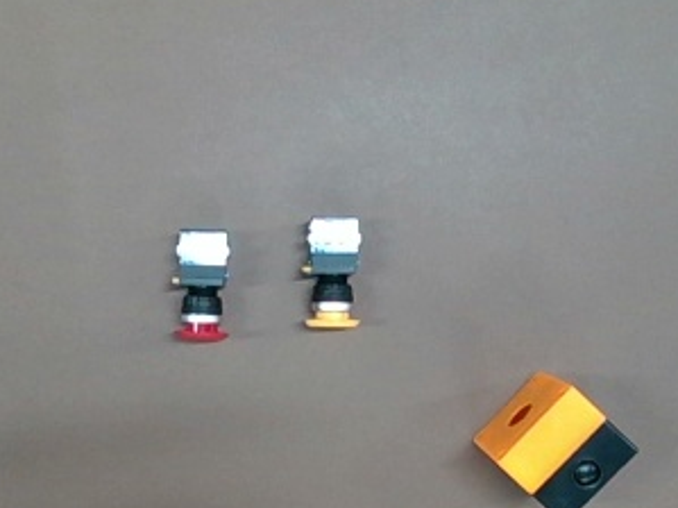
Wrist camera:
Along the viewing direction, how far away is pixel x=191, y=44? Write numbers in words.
sixty-three centimetres
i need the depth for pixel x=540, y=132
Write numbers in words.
sixty-six centimetres
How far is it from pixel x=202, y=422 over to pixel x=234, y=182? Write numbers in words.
eighteen centimetres
